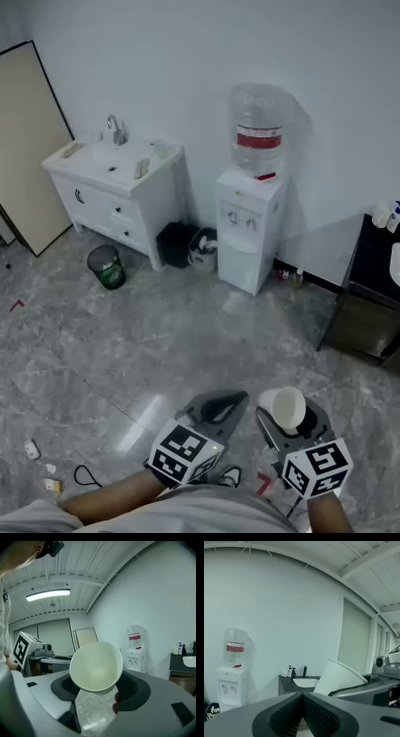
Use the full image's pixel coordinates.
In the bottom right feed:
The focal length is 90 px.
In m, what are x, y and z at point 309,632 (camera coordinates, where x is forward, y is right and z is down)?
(1.414, 0.121, -0.104)

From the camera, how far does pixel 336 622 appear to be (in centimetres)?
165.1

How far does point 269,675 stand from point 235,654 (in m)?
0.565

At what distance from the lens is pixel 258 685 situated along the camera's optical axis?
1068 millimetres

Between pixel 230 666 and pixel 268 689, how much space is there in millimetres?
640

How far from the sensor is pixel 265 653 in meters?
1.142

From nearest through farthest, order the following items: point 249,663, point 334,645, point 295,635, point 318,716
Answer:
point 318,716
point 249,663
point 295,635
point 334,645

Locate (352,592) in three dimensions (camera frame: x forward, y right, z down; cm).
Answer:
(192.3, 123.2, -118.3)

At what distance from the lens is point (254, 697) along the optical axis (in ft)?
3.356

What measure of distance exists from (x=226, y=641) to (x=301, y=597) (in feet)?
3.991

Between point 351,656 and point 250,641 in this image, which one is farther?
point 351,656

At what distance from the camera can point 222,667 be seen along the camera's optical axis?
0.762 metres

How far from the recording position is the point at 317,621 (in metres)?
1.477

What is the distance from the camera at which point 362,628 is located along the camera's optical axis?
7.336 feet

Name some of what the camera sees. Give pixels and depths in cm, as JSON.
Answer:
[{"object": "cup", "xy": [338, 677], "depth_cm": 11.3}]

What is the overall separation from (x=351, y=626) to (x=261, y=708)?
7.699 ft

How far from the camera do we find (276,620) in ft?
4.014

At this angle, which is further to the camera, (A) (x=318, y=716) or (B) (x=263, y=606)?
(B) (x=263, y=606)
